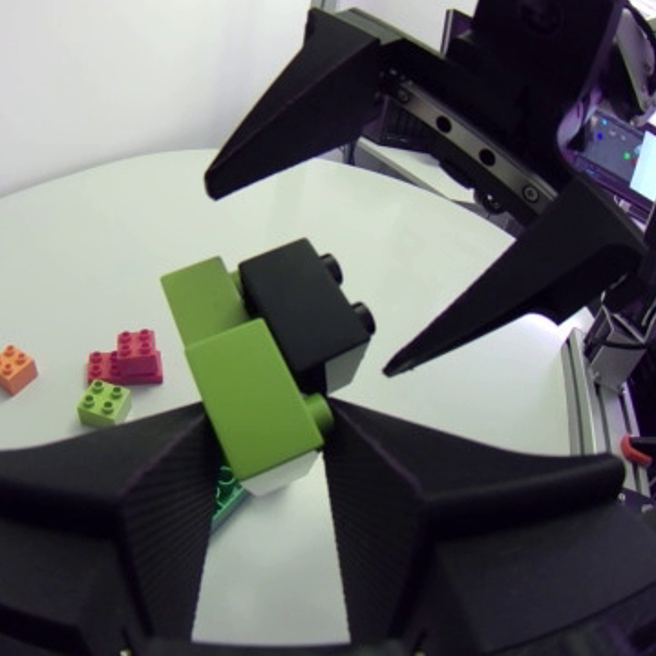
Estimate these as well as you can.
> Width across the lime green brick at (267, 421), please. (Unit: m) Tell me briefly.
In reality, the lime green brick at (267, 421) is 0.02 m wide.
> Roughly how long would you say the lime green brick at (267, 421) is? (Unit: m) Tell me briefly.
The longest visible dimension of the lime green brick at (267, 421) is 0.03 m.
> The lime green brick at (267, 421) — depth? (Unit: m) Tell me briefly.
Looking through the camera, the lime green brick at (267, 421) is about 0.08 m away.
